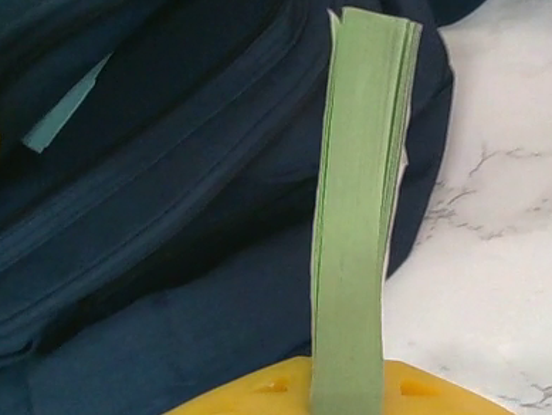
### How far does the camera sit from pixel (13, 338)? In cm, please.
That's 23.1 cm.

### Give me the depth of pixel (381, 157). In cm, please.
Close to 7.8 cm.

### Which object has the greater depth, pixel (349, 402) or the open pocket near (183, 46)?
My answer is the open pocket near (183, 46).

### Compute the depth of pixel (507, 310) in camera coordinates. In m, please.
The camera is 0.249 m from pixel (507, 310).

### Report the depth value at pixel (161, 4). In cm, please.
Pixel (161, 4) sits about 23.0 cm away.

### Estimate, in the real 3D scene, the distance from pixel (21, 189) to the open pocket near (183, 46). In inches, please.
roughly 3.4 in

